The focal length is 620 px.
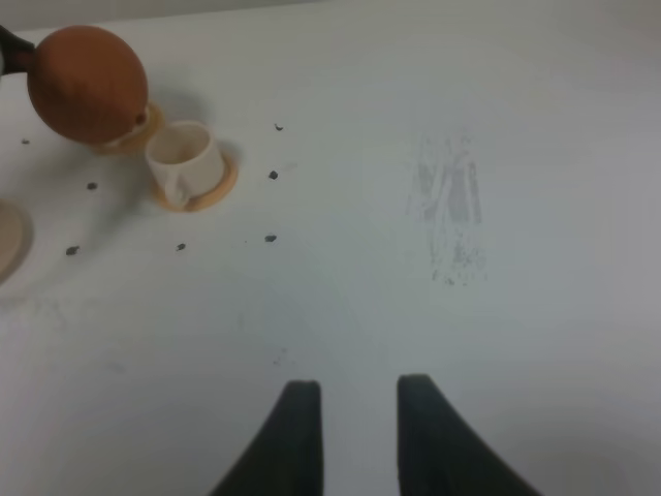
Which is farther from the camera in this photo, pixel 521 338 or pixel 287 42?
pixel 287 42

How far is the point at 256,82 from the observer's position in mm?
626

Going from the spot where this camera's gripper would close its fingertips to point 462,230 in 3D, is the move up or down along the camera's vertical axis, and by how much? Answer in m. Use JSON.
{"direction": "up", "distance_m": 0.047}

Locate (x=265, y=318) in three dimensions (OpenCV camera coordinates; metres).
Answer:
(-0.044, 0.047, 0.441)

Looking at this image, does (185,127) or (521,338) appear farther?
(185,127)

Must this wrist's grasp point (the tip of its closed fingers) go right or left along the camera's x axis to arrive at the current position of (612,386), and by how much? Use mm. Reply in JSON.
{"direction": "right", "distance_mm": 44}

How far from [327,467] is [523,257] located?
20.3 cm

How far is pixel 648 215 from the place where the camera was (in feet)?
1.51

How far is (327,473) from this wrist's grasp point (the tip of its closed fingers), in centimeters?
26.4

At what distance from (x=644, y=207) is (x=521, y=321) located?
142mm

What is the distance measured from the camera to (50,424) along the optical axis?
1.332ft

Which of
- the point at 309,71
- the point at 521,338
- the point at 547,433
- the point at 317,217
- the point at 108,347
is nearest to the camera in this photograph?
the point at 547,433

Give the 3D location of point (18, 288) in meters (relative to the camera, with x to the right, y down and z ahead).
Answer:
(-0.239, 0.028, 0.485)

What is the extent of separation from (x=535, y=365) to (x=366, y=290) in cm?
12.3

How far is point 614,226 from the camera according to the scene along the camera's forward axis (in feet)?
1.50

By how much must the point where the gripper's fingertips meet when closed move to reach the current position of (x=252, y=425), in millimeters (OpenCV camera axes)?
(-52, 77, 271)

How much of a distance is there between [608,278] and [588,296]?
2.2 centimetres

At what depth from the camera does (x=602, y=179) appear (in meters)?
0.49

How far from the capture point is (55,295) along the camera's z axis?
476 millimetres

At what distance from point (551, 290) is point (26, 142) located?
494 millimetres

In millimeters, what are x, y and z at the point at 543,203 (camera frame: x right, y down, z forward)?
(165, -38, 480)

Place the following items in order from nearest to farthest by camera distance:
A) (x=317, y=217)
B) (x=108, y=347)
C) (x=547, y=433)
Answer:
(x=547, y=433) → (x=108, y=347) → (x=317, y=217)

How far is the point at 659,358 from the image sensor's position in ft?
1.27

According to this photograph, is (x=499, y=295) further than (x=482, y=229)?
No

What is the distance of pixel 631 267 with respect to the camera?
43.3 centimetres

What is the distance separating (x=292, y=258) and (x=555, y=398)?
20.7 cm

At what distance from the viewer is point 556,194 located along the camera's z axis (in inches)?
19.04
